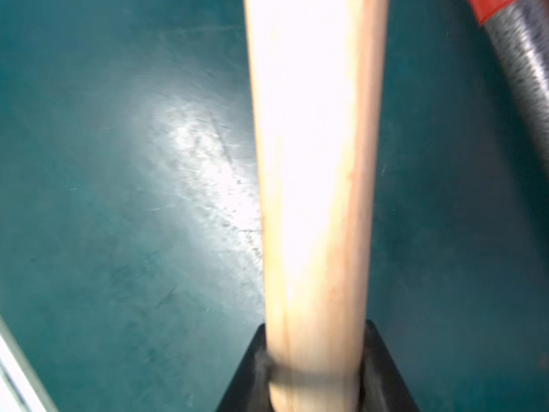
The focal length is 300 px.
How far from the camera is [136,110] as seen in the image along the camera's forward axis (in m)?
0.182

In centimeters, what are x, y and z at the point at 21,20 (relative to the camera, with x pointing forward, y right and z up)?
(19.6, -15.5, 10.8)

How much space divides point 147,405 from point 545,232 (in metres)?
0.251

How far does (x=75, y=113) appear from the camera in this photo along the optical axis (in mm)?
196

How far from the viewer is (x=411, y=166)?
0.459 feet

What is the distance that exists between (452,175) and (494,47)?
5.3 centimetres

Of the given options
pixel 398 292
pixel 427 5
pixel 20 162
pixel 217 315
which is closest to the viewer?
pixel 427 5

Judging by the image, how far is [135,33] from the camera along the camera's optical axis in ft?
0.568

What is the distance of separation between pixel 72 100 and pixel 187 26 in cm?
8.8

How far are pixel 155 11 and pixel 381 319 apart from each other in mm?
199

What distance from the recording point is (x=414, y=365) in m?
0.158

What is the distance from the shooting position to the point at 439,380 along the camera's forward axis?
0.156m

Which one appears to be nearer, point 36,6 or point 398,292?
point 398,292

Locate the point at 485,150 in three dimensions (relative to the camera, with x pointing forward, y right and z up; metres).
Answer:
(0.128, 0.099, 0.024)

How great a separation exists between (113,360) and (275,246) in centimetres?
20.4

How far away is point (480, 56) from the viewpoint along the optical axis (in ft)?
0.400

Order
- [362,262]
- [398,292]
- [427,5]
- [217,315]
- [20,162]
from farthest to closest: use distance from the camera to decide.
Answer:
[20,162], [217,315], [398,292], [427,5], [362,262]

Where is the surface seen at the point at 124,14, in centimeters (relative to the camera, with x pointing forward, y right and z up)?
(17.3, -8.4, 10.2)

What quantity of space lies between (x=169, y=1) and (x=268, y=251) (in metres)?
0.156

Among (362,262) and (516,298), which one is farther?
(516,298)

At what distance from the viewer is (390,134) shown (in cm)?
14.0

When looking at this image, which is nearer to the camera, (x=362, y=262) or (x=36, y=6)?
(x=362, y=262)

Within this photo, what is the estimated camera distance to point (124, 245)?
0.663 ft
